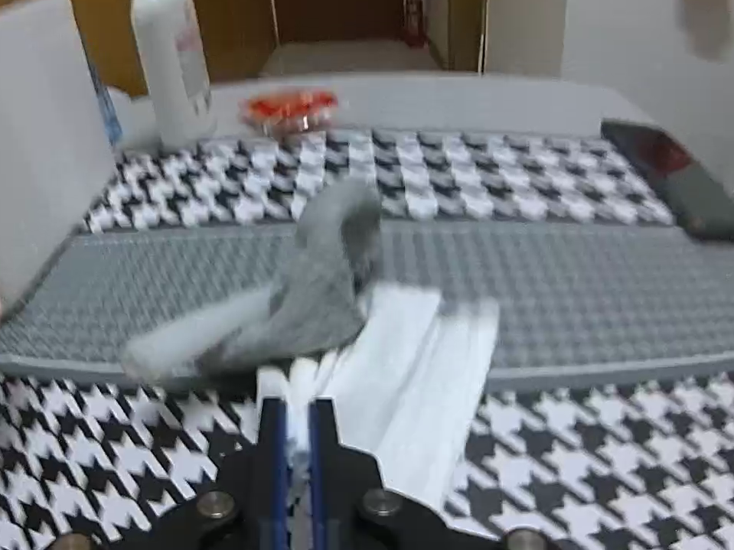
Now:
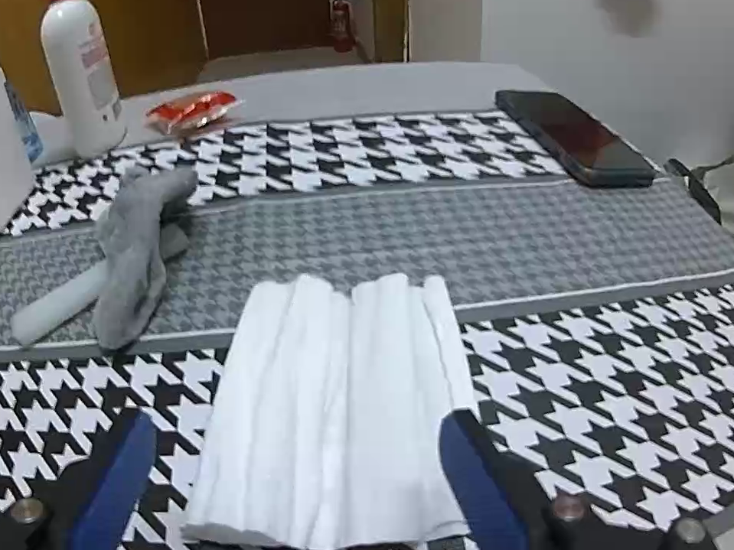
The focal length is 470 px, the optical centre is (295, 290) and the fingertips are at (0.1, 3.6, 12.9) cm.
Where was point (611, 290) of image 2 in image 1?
[719, 359]
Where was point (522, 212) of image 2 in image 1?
[639, 264]
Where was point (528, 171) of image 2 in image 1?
[640, 216]
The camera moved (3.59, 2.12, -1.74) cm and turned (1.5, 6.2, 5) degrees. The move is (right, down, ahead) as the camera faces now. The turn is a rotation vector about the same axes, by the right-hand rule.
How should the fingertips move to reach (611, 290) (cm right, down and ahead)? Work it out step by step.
In image 1: (719, 359)
Lens distortion: too large to triangulate
Depth by eye ≈ 20.1 cm
Right of the camera ≈ 16.2 cm
Down from the camera ≈ 0.0 cm
From the fingertips = (right, down, depth) - fingertips = (16.2, 0.0, 20.1) - (0.1, 3.6, 12.9) = (16.1, -3.6, 7.2) cm
Is that point where the fingertips would close? no
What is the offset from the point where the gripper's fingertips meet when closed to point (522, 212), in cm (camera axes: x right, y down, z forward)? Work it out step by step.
In image 1: (639, 264)
Lens distortion: too large to triangulate
Depth by eye ≈ 25.7 cm
Right of the camera ≈ 13.7 cm
Down from the camera ≈ -4.7 cm
From the fingertips = (right, down, depth) - fingertips = (13.7, -4.7, 25.7) - (0.1, 3.6, 12.9) = (13.6, -8.3, 12.8) cm
Is that point where the fingertips would close? no
